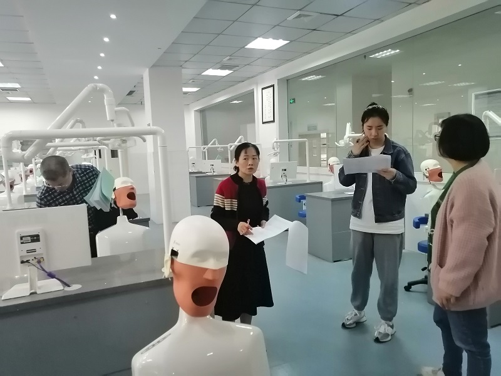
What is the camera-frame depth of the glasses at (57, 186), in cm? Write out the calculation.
Opposite edges: (43, 184), (70, 185)
Real size across the line of sight ≈ 16.7 cm
Size in pixels = √((70 − 43)² + (185 − 184)²) = 27 px
Focal length ≈ 380 px
Depth = focal length × real size / size in pixels = 380 × 16.7 / 27 = 235.0 cm
